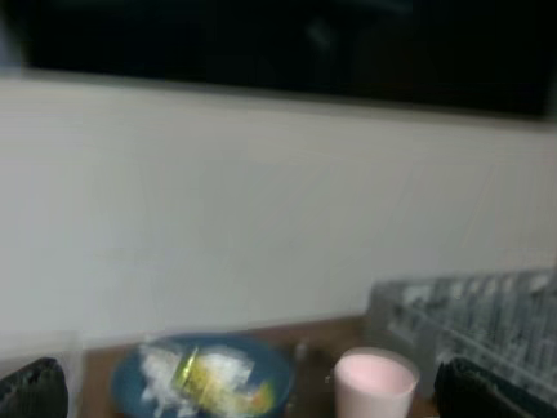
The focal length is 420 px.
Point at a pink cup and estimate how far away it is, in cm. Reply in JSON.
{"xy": [374, 374], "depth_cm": 44.0}
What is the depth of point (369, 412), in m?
0.384
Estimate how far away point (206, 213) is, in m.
0.640
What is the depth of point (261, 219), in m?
0.674
